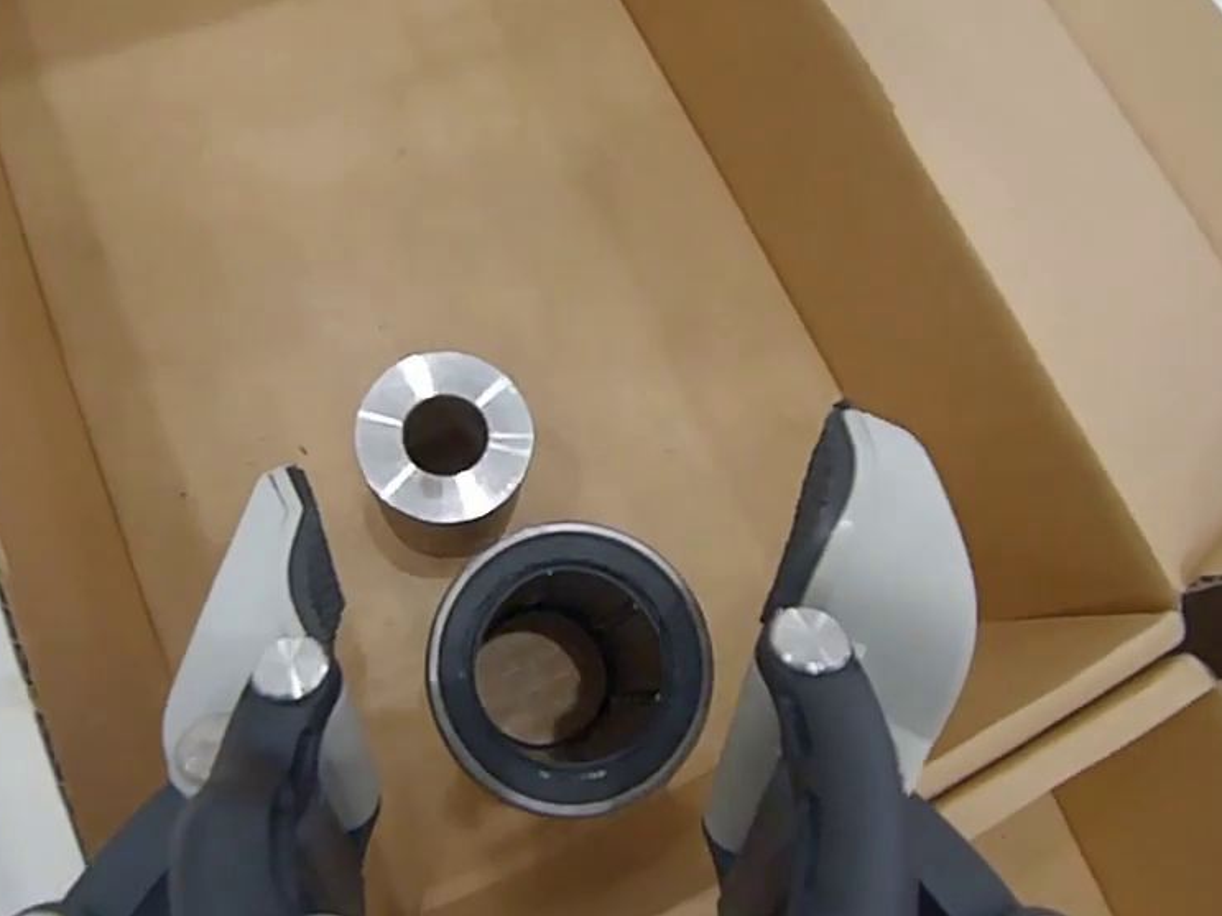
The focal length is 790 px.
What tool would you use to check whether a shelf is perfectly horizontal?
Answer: A spirit level
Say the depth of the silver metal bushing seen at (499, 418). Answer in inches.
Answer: Around 6.6 in.
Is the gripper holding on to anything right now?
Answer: No, its fingers are open and it isn't holding anything.
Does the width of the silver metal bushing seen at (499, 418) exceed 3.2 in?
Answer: no
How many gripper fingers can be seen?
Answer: Two
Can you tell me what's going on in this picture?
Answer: An open gripper is poised over a cardboard box with metal cylindrical parts standing inside it.
